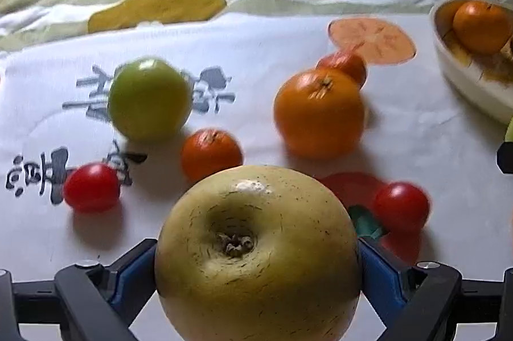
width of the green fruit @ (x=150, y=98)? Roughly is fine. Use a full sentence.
Measured across, the green fruit @ (x=150, y=98) comes to 53 mm.

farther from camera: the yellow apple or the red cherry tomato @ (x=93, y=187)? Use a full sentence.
Of the yellow apple and the red cherry tomato @ (x=93, y=187), the more distant from the viewpoint is the red cherry tomato.

